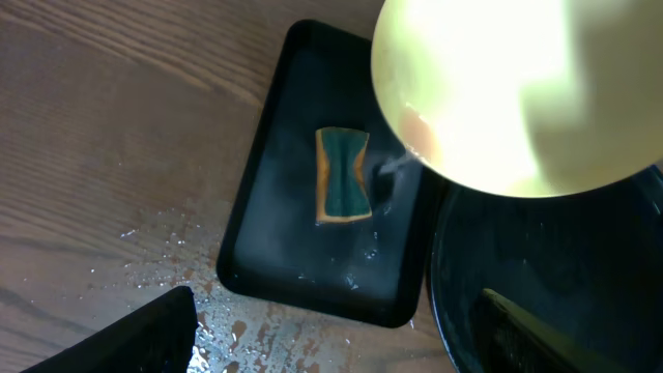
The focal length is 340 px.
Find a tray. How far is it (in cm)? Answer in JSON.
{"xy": [342, 269], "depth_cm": 34.3}
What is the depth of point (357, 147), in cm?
33.4
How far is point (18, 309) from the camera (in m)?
0.287
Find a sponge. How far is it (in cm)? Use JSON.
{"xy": [342, 203], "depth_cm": 32.1}
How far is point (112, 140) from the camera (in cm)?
31.9
